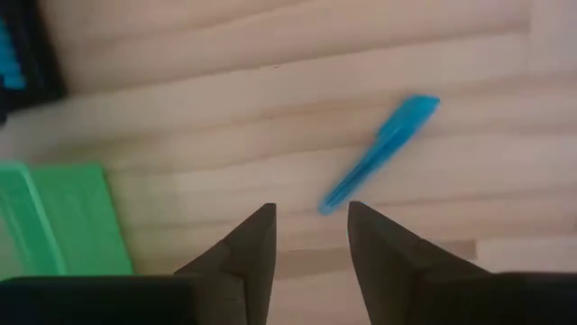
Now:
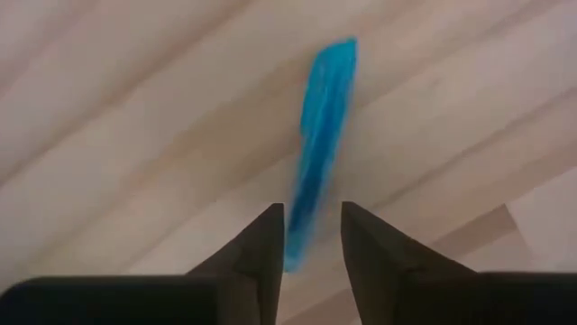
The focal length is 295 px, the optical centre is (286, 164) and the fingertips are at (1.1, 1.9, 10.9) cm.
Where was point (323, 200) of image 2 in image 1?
[369, 181]
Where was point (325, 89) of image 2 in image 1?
[405, 119]
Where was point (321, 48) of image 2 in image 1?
[414, 93]
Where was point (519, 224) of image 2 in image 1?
[478, 257]
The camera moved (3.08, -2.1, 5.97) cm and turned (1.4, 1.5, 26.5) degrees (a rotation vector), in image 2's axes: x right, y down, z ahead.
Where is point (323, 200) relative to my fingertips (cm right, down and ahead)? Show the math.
Match in image 1: (369, 181)
Lens distortion: small
Without the rotation = (369, 181) rotated by (-1.4, -1.5, -26.5) degrees = (361, 151)
Shift in y = 151 - 200 = -49 px
Pixels from centre = 151 - 164 = -13 px
Depth = (focal length * move down - pixels from centre * move ahead) / shift = (295 * (-2.1) - (-13) * 5.97) / (-49) = (-619.5 - (-77.61)) / (-49) = -541.89 / (-49) = 11.1 cm
Right of the camera = (x - centre x) * depth / focal length = (323 - 286) * 11.1 / 295 = 1.4 cm
Down from the camera = (y - centre y) * depth / focal length = (200 - 164) * 11.1 / 295 = 1.4 cm
From the fingertips = (right, down, depth) - fingertips = (1.4, 1.4, 11.1) - (1.1, 1.9, 10.9) = (0.3, -0.5, 0.2) cm
Between the fingers? yes
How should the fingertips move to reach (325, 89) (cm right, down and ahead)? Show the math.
Match in image 1: (405, 119)
Lens distortion: small
Without the rotation = (405, 119) rotated by (-1.4, -1.5, -26.5) degrees = (365, 81)
Shift in x = 365 - 325 = 40 px
Pixels from centre = 365 - 286 = 79 px
Depth = (focal length * move right - pixels from centre * move ahead) / shift = (295 * 3.08 - 79 * 5.97) / 40 = (908.6 - 471.63) / 40 = 436.97 / 40 = 10.9 cm
Right of the camera = (x - centre x) * depth / focal length = (325 - 286) * 10.9 / 295 = 1.4 cm
Down from the camera = (y - centre y) * depth / focal length = (89 - 164) * 10.9 / 295 = -2.8 cm
From the fingertips = (right, down, depth) - fingertips = (1.4, -2.8, 10.9) - (1.1, 1.9, 10.9) = (0.3, -4.7, 0.0) cm
Between the fingers? no
